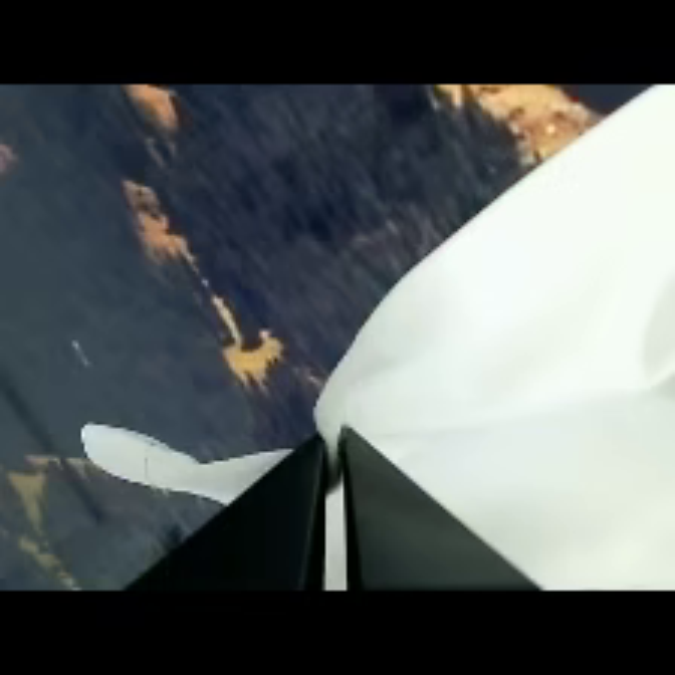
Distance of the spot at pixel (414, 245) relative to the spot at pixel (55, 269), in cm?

15.5

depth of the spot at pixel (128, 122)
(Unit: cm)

29.2

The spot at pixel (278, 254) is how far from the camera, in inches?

11.7

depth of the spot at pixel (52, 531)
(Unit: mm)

362

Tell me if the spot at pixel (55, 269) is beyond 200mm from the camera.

yes

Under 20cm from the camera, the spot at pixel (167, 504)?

no

